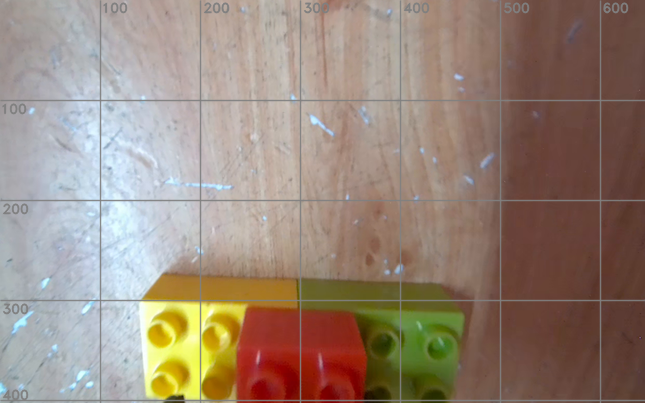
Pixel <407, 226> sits 0.121 m from the camera.
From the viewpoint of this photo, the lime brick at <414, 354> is 0.109 m away.
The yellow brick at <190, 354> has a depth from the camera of 0.101 m.
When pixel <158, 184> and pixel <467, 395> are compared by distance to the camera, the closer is pixel <158, 184>.
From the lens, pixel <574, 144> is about 0.121 m away.
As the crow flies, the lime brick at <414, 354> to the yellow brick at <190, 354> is 0.068 m.
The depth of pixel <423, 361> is 0.110 m.
